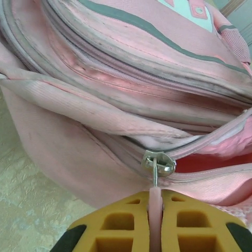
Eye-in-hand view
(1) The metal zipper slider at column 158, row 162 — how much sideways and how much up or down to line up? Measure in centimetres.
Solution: Shift 0.2 centimeters to the right and 1.8 centimeters up.
